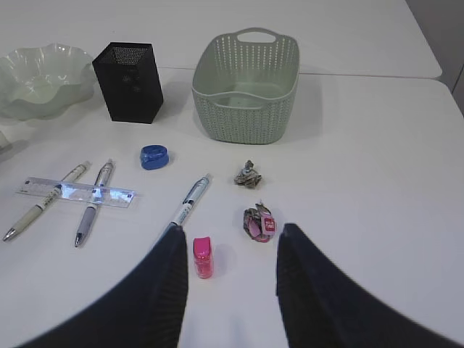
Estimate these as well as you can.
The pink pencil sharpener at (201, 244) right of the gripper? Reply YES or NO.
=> NO
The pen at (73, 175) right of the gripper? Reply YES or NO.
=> NO
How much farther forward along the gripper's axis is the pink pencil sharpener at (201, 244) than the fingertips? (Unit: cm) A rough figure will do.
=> 21
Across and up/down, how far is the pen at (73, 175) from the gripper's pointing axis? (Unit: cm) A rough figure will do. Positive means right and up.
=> -22, -16
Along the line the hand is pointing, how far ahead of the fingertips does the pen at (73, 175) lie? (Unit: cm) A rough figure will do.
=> 36
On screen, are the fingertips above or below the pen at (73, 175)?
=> below
